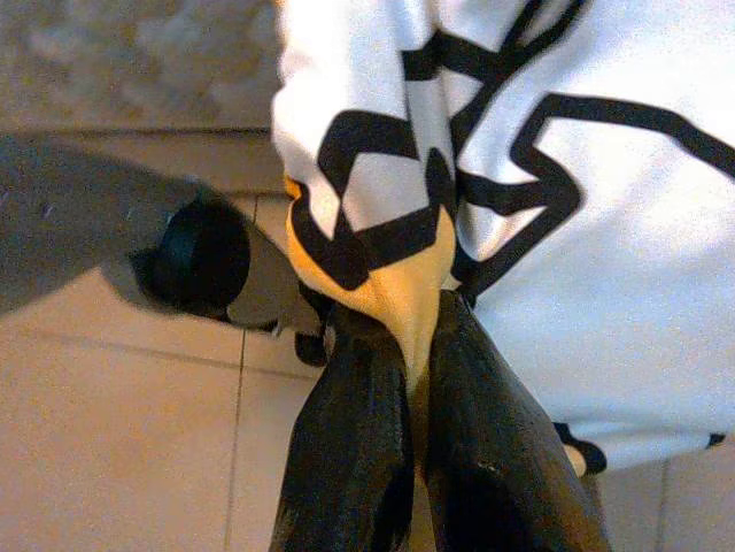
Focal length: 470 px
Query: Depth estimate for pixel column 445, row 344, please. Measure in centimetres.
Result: ~7.2 centimetres
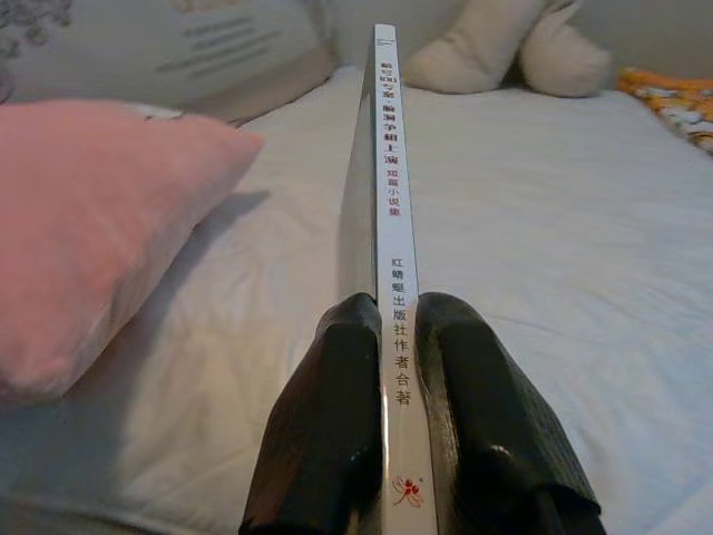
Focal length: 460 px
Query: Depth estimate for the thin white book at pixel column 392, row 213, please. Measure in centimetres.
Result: ~11.6 centimetres
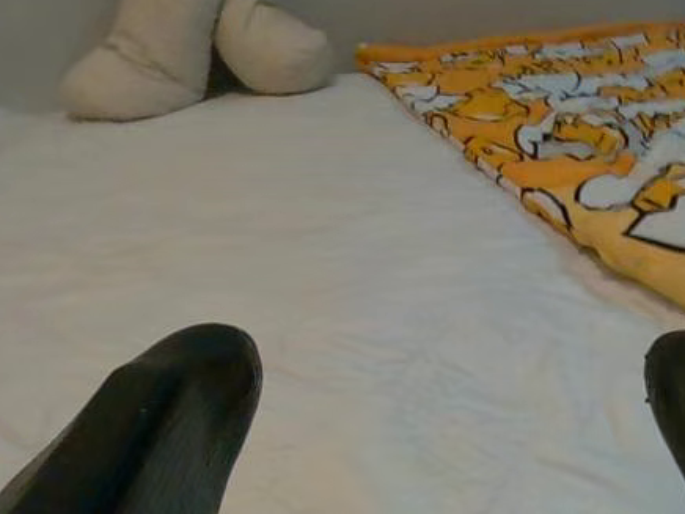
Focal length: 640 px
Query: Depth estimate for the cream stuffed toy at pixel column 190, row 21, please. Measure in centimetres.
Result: ~112.1 centimetres
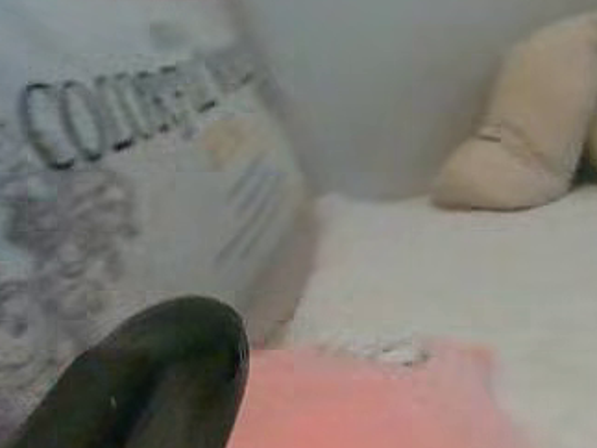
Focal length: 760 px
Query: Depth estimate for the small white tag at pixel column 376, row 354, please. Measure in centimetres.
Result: ~45.2 centimetres
